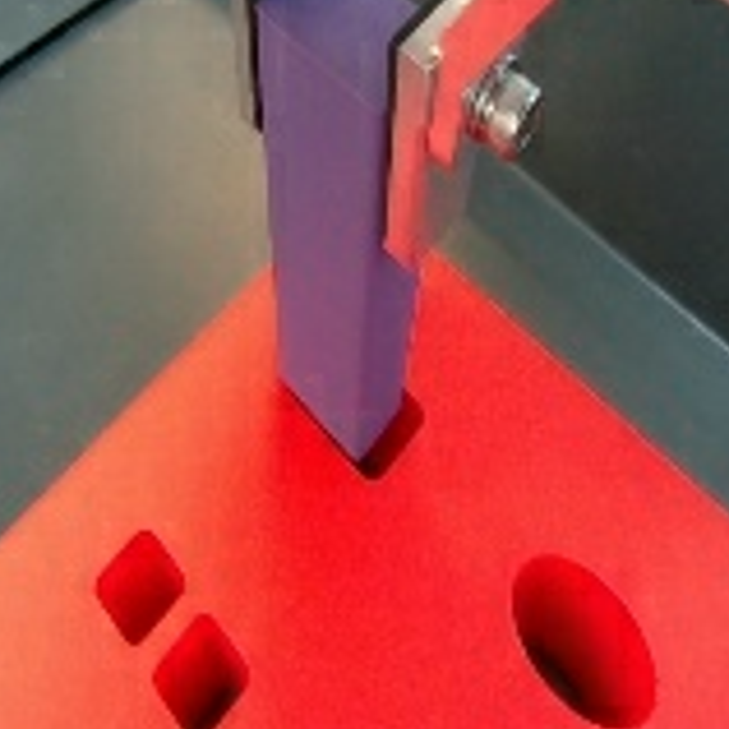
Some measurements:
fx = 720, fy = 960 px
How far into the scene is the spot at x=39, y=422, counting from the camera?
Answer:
25.7 centimeters
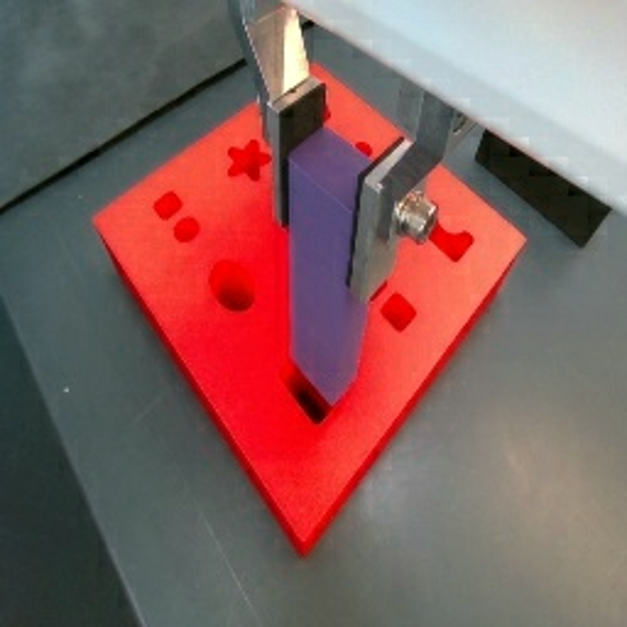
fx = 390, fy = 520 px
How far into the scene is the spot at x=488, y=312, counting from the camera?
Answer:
31.1 centimeters
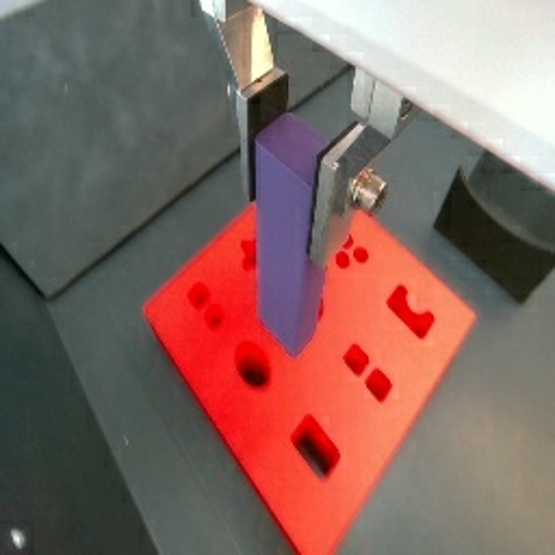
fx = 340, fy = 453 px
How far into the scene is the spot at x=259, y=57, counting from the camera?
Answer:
13.2 centimeters
